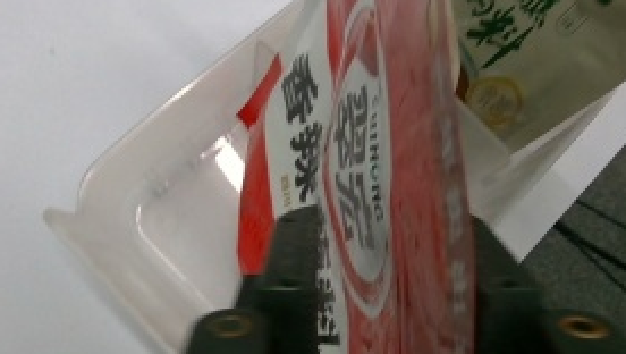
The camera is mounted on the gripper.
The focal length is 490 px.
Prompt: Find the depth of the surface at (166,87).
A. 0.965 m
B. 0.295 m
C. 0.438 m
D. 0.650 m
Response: B

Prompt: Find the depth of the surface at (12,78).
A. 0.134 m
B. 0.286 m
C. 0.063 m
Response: B

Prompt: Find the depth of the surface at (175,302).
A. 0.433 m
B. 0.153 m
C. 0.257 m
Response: C

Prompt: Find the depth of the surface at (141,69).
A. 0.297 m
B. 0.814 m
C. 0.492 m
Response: A

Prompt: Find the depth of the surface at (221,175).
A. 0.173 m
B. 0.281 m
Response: B

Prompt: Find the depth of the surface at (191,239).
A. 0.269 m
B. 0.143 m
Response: A

